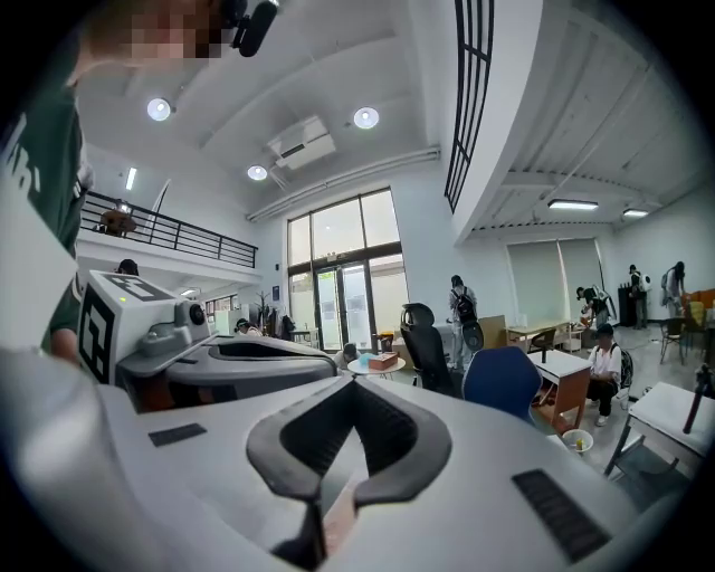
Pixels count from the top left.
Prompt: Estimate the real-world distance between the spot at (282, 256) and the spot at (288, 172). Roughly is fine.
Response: 2.4 meters.

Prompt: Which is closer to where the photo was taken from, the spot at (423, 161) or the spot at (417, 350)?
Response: The spot at (417, 350).

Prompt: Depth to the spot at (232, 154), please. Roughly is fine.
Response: 2.8 meters.

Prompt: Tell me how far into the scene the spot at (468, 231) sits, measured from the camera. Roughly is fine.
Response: 2.5 meters.

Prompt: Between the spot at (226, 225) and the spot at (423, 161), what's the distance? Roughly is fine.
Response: 5.4 meters.

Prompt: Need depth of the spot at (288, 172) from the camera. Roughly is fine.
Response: 3.9 meters.

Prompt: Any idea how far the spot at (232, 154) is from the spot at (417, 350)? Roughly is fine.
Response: 5.4 meters.

